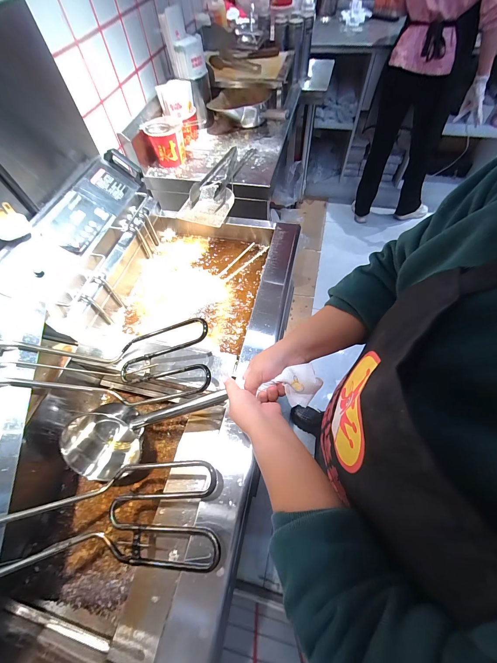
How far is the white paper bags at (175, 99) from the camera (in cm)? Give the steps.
Edge pixels: (182, 80), (182, 120)
Actual span ~ 14.2 cm
Apparent span = 120 - 80 = 40 px
Focal length ~ 260 px
Depth = focal length * actual span / apparent span = 260 * 14.2 / 40 = 92.3 cm
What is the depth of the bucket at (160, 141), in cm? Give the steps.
Edge pixels: (162, 116), (163, 167)
Actual span ~ 18.1 cm
Apparent span = sqrt((163 - 162)**2 + (167 - 116)**2) = 51 px
Depth = focal length * actual span / apparent span = 260 * 18.1 / 51 = 92.3 cm
